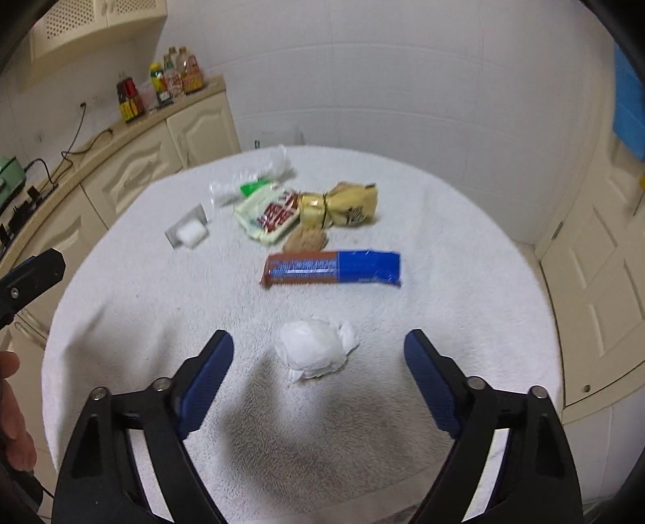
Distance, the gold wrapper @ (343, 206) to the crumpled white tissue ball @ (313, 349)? Best guess: 121 millimetres.
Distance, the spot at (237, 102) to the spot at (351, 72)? Best guess: 556 millimetres.
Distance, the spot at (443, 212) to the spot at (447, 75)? Best guess: 865 millimetres.
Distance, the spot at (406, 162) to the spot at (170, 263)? Best guess: 1058 millimetres.
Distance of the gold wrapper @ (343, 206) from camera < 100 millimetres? No
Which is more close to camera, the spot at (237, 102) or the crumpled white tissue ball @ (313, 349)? Pretty sure it's the crumpled white tissue ball @ (313, 349).
